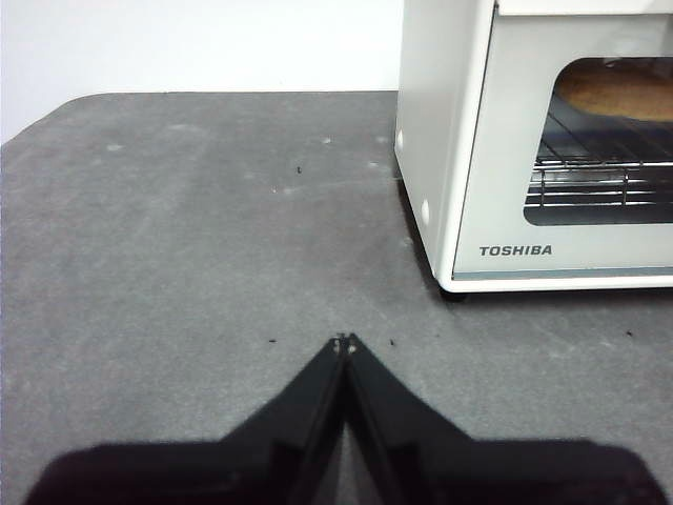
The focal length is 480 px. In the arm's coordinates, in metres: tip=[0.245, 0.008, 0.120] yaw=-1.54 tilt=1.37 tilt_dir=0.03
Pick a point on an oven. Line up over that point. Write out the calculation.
Oven: pixel (533, 146)
Where the gripper would land: below the image
Gap right in the image ≈ 0.091 m
Gap up in the image ≈ 0.134 m
Image right, in the arm's axes = (cos(yaw), sin(yaw)) = (cos(-1.54), sin(-1.54)) = (0.031, -1.000)
Image up, in the arm's axes = (-sin(yaw), cos(yaw)) = (1.000, 0.031)
Move = gap right × image right + gap up × image up = 0.091 × (0.031, -1.000) + 0.134 × (1.000, 0.031) = (0.137, -0.087) m
New position = tip + move = (0.245, 0.008) + (0.137, -0.087) = (0.382, -0.079) m
Length of the move = √(0.137² + (-0.087)²) = 0.162 m
Lined up already (within 0.02 m)? 0.162 ≥ 0.02, so no
